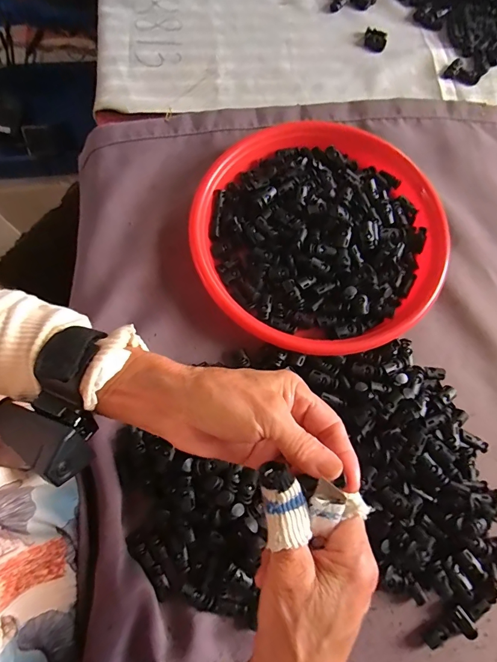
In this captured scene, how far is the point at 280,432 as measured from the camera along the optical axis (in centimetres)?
21.5

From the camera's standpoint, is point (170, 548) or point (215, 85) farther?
point (215, 85)

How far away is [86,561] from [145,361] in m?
0.18

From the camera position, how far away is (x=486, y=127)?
44.6cm

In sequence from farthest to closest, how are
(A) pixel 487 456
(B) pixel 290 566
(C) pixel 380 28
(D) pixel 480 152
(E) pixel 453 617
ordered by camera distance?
(C) pixel 380 28 > (D) pixel 480 152 > (A) pixel 487 456 > (E) pixel 453 617 > (B) pixel 290 566

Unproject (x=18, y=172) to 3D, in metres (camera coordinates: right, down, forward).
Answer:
(-0.463, -0.320, 0.751)

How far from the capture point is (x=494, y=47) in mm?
480

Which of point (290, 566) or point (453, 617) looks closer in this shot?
point (290, 566)

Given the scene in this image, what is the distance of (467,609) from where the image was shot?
309mm

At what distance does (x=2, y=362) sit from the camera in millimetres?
249

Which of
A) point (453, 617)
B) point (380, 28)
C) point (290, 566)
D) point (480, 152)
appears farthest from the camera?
point (380, 28)

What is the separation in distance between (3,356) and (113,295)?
0.451 ft

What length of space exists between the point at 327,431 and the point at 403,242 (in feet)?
0.78

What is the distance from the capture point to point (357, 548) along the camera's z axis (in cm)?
20.6

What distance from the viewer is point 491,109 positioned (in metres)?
0.45

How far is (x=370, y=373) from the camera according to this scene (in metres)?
0.35

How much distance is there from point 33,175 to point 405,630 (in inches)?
36.08

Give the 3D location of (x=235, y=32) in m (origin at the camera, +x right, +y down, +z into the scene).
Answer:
(-0.017, -0.388, 0.484)

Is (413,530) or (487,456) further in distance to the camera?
(487,456)

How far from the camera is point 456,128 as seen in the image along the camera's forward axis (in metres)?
0.44

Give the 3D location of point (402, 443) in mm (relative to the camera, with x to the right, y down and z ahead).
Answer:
(133, 97, 322)

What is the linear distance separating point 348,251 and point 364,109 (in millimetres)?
200

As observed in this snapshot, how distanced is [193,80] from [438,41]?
12.76 inches
